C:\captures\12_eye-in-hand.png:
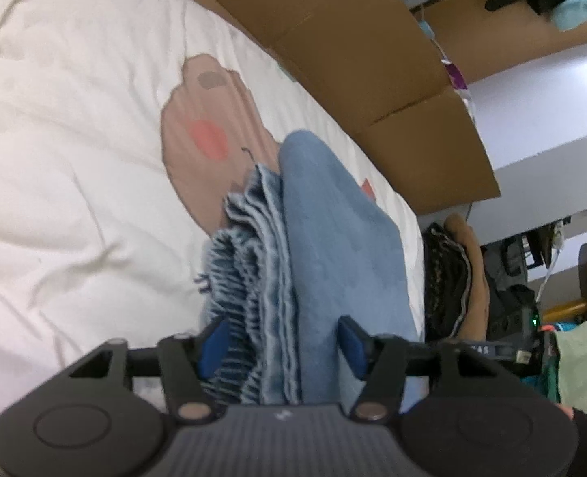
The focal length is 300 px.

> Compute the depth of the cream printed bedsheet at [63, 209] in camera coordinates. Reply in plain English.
Roughly 12 cm from the viewpoint.
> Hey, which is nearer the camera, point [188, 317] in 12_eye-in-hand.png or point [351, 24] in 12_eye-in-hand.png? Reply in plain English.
Point [188, 317] in 12_eye-in-hand.png is nearer the lens.
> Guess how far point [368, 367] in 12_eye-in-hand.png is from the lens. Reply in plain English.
Approximately 10 cm.
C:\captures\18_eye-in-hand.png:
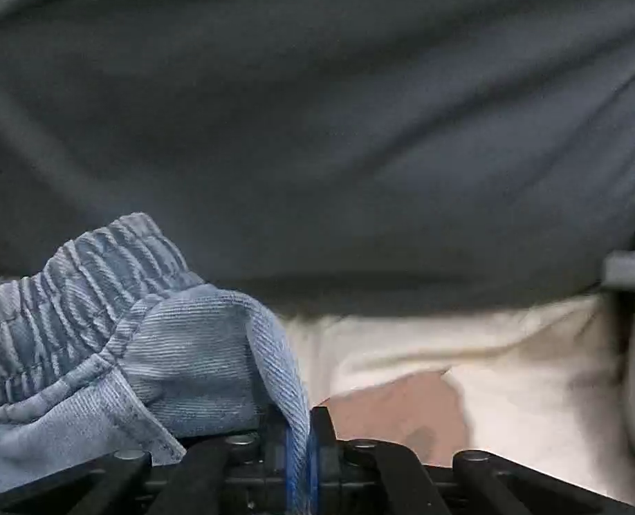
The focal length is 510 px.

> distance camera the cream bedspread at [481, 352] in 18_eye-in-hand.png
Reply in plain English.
It's 26 cm away.
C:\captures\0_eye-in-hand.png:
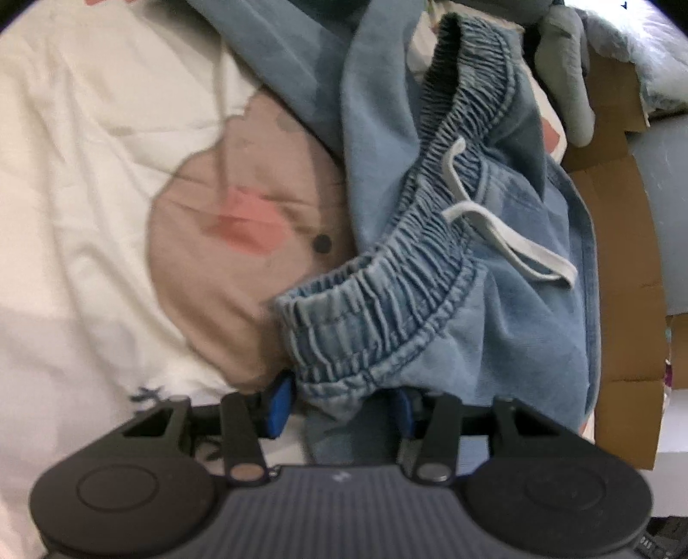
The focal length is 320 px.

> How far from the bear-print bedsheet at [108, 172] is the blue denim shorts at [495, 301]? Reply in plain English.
My estimate is 19 cm.
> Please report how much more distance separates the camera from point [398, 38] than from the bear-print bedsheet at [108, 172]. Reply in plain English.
by 4 cm
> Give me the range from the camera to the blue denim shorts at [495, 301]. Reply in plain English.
It's about 14 cm away.
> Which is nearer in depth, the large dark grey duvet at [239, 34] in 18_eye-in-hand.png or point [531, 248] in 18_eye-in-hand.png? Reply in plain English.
The large dark grey duvet at [239, 34] in 18_eye-in-hand.png is closest.
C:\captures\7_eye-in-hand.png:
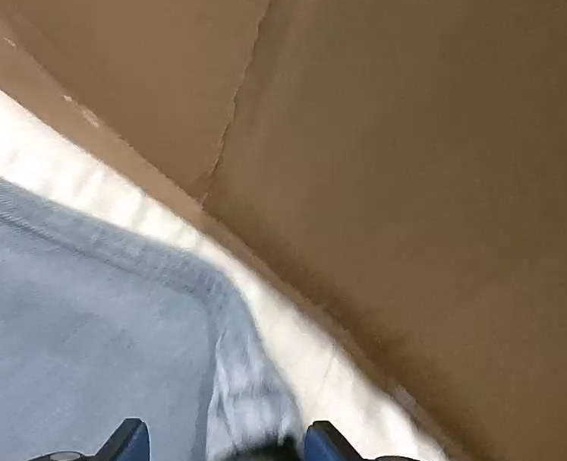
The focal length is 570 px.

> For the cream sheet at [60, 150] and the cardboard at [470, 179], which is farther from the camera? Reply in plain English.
Looks like the cream sheet.
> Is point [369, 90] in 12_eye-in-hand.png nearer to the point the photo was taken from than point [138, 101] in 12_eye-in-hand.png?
no
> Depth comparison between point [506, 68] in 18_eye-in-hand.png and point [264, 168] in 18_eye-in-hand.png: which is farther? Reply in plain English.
Point [264, 168] in 18_eye-in-hand.png, I'd say.
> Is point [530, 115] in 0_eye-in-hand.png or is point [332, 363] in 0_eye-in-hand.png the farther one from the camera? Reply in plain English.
Farther: point [530, 115] in 0_eye-in-hand.png
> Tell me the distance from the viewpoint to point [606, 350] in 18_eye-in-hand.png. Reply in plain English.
25 cm or so.
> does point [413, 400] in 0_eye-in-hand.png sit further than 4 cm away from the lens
yes
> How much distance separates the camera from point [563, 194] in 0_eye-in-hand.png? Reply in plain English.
Its depth is about 32 cm.
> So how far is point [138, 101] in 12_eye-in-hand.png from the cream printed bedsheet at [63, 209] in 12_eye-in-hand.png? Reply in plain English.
Approximately 9 cm.
